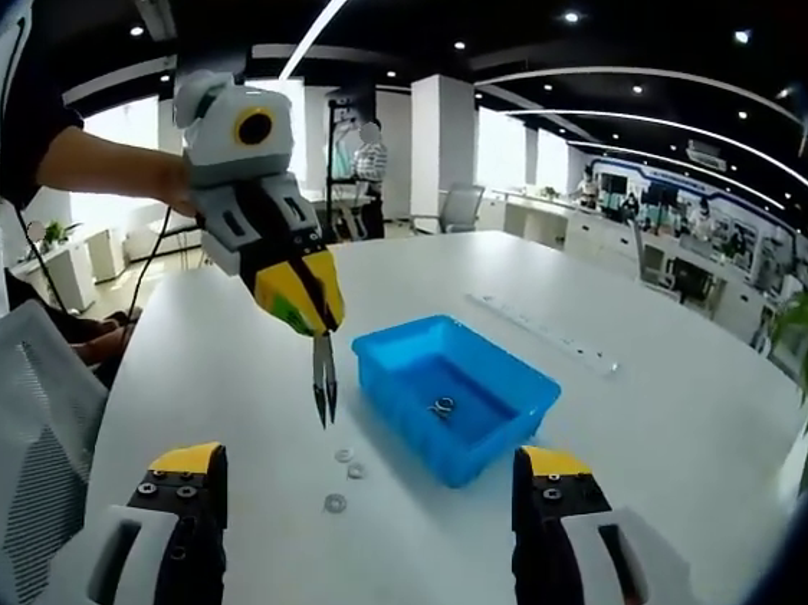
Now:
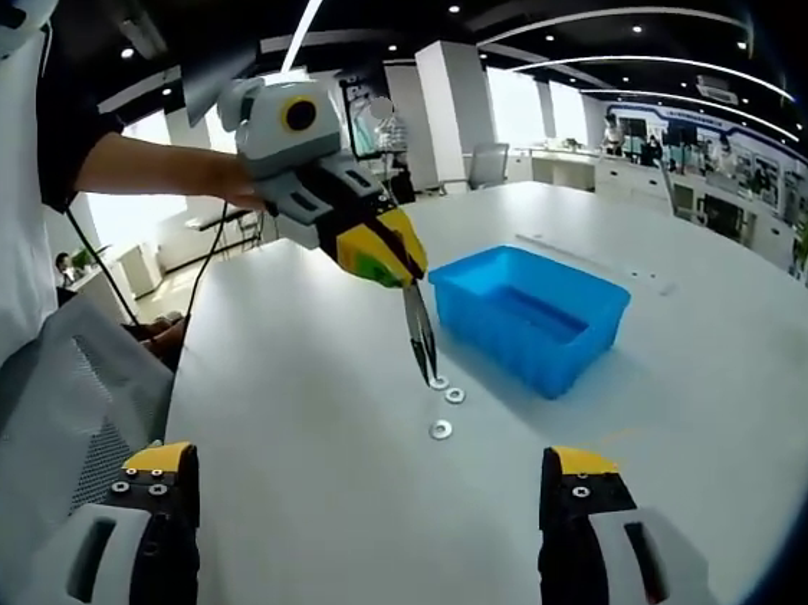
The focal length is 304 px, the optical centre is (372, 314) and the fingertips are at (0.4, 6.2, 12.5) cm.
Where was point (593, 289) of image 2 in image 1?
[522, 379]
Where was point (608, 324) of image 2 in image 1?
[530, 419]
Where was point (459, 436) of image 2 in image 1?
[353, 514]
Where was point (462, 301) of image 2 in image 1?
[379, 376]
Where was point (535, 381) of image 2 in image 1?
[440, 468]
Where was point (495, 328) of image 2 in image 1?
[405, 409]
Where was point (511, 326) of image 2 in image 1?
[420, 412]
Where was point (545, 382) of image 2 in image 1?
[450, 471]
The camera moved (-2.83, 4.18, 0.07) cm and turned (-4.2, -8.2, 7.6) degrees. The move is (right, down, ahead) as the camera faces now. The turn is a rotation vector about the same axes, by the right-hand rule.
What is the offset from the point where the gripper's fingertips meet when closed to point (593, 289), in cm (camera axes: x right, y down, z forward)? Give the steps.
Match in image 1: (522, 379)
Lens distortion: too large to triangulate
Estimated depth ≈ 23.2 cm
Right of the camera ≈ 20.8 cm
Down from the camera ≈ -2.3 cm
Offset = (right, down, depth) - fingertips = (20.8, -2.3, 23.2) - (0.4, 6.2, 12.5) = (20.4, -8.5, 10.7) cm
Is that point where the fingertips would close? no
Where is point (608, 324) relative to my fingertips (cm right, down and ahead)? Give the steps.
Match in image 1: (530, 419)
Lens distortion: too large to triangulate
Estimated depth ≈ 18.4 cm
Right of the camera ≈ 18.3 cm
Down from the camera ≈ 0.8 cm
Offset = (right, down, depth) - fingertips = (18.3, 0.8, 18.4) - (0.4, 6.2, 12.5) = (17.9, -5.4, 5.9) cm
Is that point where the fingertips would close? no
